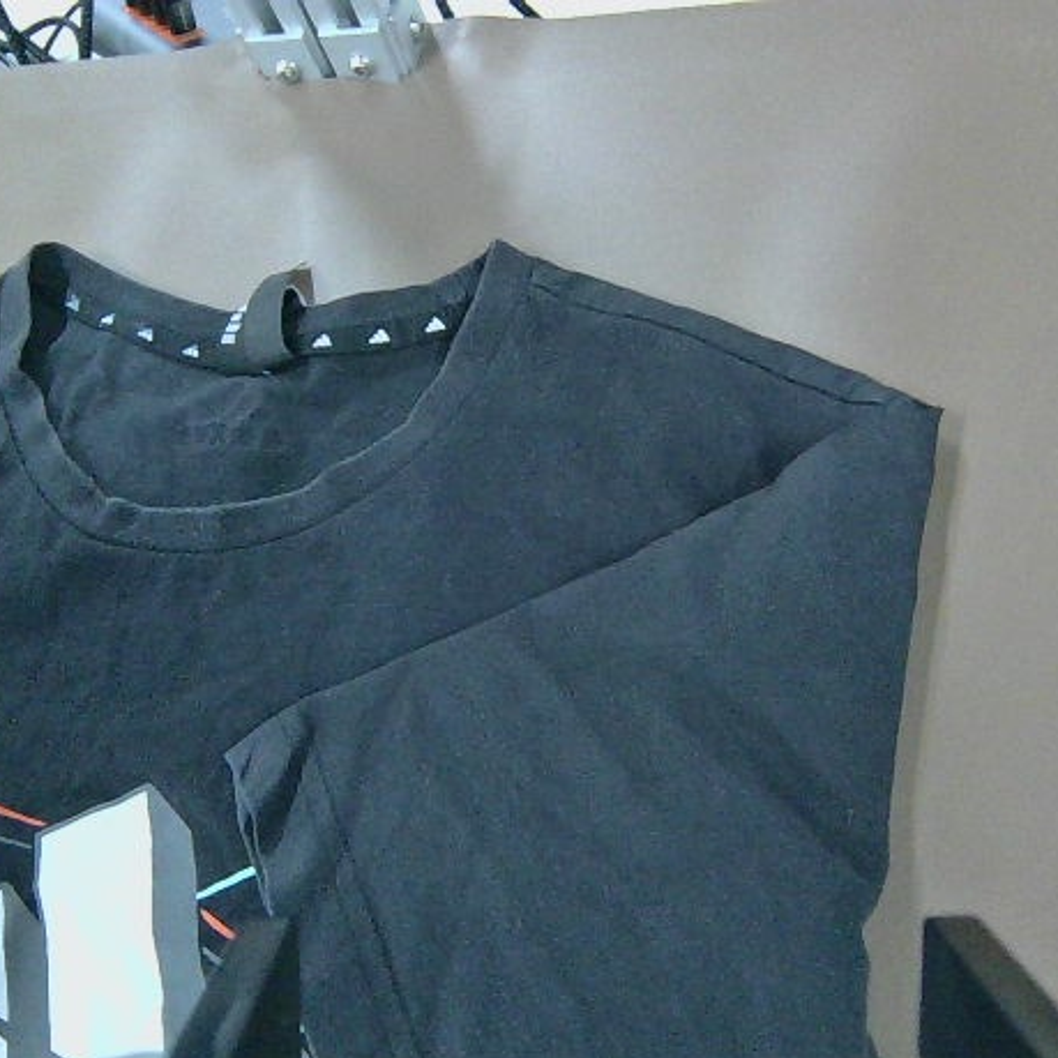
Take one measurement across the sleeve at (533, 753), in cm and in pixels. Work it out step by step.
True size: about 18.4 cm
Edges: (231, 753), (893, 753)
Size in pixels = 893 - 231 = 662 px
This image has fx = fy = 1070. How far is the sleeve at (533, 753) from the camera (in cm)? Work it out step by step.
Distance from the camera = focal length * true size / size in pixels = 1070 * 18.4 / 662 = 29.7 cm
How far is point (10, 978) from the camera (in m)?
0.306
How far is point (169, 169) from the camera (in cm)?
45.4
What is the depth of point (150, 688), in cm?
33.3
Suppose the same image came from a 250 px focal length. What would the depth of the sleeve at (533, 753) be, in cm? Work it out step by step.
Distance from the camera = focal length * true size / size in pixels = 250 * 18.4 / 662 = 6.9 cm
